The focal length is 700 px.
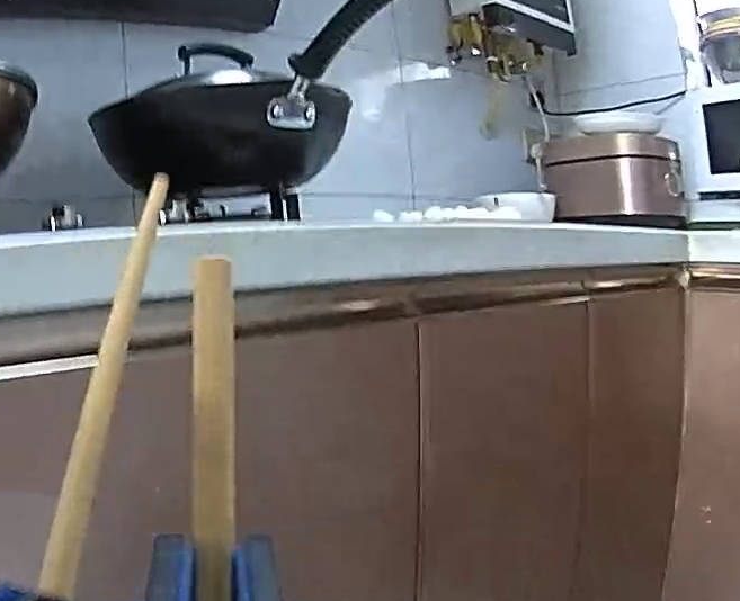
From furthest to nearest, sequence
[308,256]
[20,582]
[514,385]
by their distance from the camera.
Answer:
[514,385] > [308,256] > [20,582]

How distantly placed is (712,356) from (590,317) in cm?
32.3

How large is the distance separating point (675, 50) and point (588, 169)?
0.442 metres

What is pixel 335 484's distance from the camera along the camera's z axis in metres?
0.542

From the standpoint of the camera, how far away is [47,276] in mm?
379

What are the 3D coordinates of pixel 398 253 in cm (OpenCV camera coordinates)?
(2.4, -3.8, 56.7)

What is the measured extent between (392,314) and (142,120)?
0.365m

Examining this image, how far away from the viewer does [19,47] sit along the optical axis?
872mm

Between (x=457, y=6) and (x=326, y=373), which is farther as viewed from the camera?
(x=457, y=6)

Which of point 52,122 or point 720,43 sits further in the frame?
point 720,43

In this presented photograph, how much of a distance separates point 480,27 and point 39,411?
1.335m

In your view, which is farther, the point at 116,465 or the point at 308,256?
the point at 308,256

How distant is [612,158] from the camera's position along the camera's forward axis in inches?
53.61

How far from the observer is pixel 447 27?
58.02 inches

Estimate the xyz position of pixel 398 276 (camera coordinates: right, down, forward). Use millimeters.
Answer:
(24, -20, 571)

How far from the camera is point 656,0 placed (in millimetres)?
1488

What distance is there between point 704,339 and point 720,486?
0.227 m

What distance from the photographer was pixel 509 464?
2.289ft

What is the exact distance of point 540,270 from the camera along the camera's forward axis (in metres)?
0.720

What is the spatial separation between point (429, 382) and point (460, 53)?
1.086 m

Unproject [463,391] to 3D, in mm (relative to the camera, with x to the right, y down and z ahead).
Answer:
(89, 83, 642)

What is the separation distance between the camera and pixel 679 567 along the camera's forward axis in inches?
39.80

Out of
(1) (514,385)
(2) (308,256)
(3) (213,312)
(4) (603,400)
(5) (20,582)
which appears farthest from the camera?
(4) (603,400)
